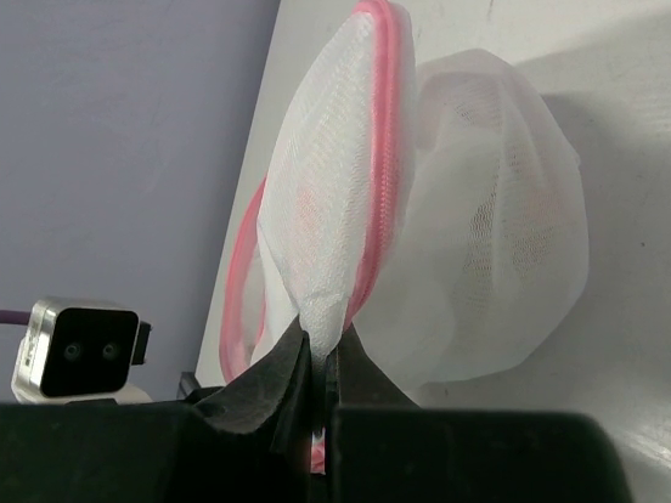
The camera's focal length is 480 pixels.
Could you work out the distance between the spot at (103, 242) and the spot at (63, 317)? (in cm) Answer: 39.3
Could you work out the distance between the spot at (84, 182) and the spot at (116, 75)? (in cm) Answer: 12.8
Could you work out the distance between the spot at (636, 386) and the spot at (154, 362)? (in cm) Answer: 57.9
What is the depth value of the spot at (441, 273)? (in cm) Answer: 18.7
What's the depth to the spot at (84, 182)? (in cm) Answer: 55.3
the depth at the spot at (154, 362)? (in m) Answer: 0.624
